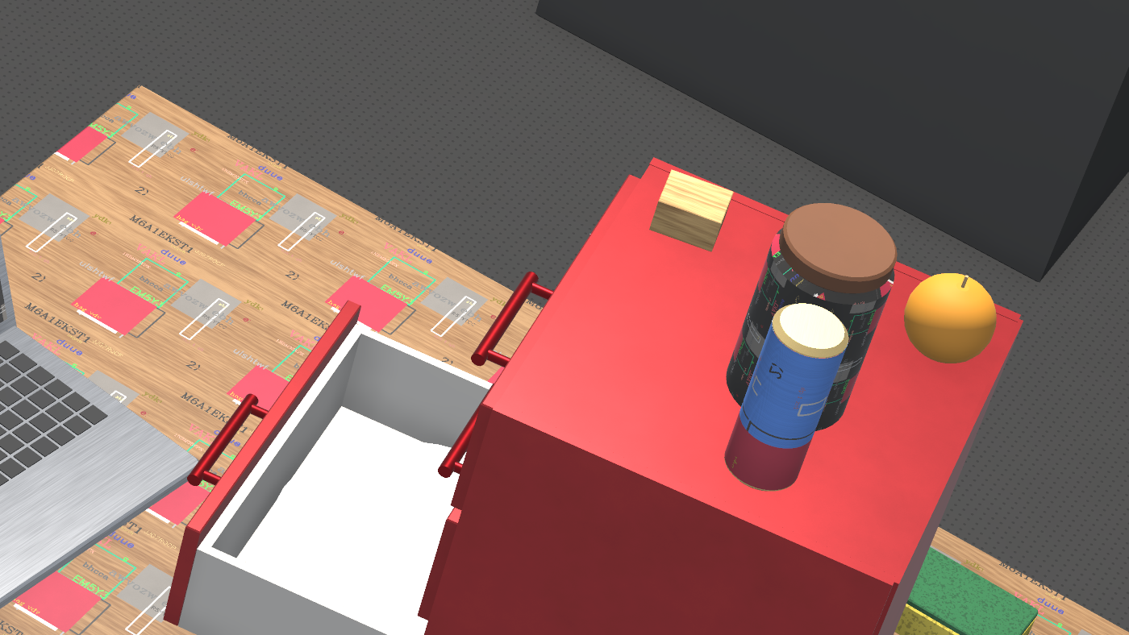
From where the picture was taken, the can at column 785, row 396 is about 2.7 m away.
The distance from the camera to the block at column 691, row 210 is 2.9 m.
The point at column 313, row 421 appears at a camera distance of 3.1 m.
From the camera's viewpoint, the farther of the point at column 192, row 60 and the point at column 425, row 290 is the point at column 192, row 60.
Measured from the camera, the point at column 902, row 623 is 3.2 m away.
Seen from the camera, the point at column 752, row 495 lies at a depth of 2.7 m.
The direct distance between the point at column 902, row 623 and the block at column 691, row 210 works out to 0.5 m.
